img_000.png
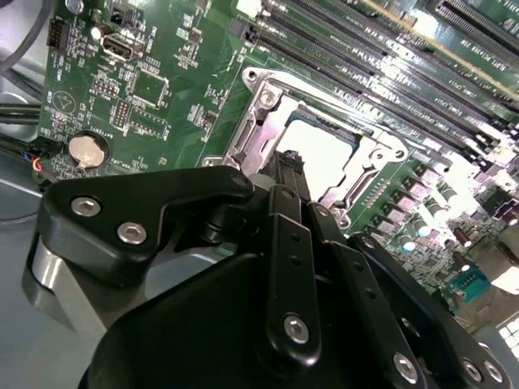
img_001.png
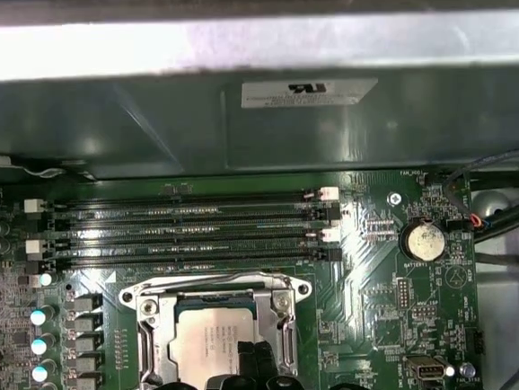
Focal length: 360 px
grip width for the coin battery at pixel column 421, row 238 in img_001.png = 23 millimetres
